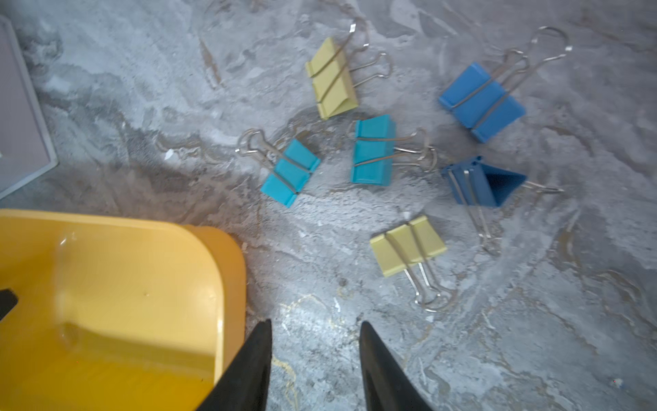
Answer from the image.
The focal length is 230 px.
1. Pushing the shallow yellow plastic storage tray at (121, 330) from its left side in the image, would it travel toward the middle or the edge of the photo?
the middle
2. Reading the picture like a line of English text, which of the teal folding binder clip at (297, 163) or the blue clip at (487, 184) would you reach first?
the teal folding binder clip
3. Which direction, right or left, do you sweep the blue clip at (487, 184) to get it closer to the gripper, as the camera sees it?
left
